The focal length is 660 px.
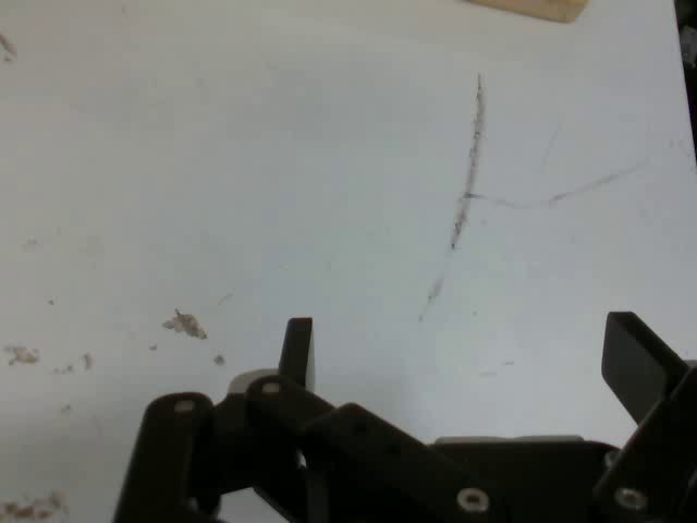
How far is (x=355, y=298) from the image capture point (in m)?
0.314

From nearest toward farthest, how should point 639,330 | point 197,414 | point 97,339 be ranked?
point 197,414 < point 639,330 < point 97,339

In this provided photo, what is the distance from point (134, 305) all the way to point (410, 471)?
0.229m

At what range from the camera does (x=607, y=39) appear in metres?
0.368

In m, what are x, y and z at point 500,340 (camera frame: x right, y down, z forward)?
(0.072, 0.038, 0.316)

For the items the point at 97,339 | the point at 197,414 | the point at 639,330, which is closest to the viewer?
the point at 197,414

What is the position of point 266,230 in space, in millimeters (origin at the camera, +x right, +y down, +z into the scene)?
(-40, -15, 318)

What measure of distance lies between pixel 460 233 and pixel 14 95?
0.228m

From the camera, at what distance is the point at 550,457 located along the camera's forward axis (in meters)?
0.113

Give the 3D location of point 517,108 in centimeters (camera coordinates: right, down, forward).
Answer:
(8.9, -8.1, 35.1)

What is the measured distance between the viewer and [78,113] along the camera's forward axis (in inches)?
12.74

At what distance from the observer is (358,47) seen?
351mm

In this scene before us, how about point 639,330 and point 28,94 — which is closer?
point 639,330

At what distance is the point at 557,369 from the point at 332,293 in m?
0.113

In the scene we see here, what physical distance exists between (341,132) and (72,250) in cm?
14.1

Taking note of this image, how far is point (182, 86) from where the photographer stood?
333mm

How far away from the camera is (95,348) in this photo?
29.6cm

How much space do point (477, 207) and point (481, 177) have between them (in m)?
0.017

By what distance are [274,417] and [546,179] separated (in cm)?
25.7

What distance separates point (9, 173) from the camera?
1.026ft

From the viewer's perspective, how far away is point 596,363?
318 millimetres

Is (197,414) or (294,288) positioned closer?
(197,414)
